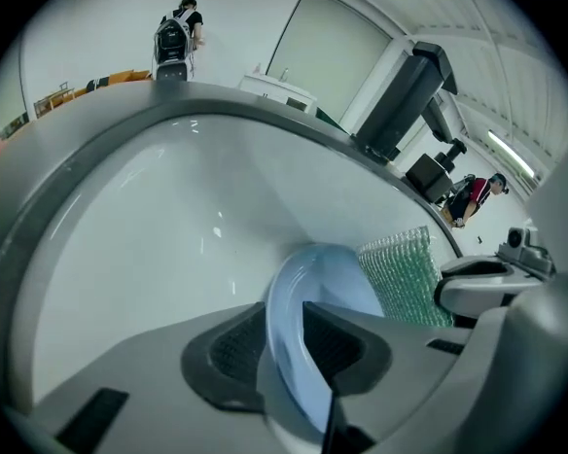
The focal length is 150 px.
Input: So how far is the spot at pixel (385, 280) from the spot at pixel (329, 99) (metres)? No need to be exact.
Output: about 3.0 m
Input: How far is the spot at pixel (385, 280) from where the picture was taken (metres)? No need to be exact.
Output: about 0.1 m
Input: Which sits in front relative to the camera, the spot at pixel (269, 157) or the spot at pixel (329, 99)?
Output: the spot at pixel (269, 157)
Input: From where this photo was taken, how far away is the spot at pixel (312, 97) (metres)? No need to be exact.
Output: about 1.6 m
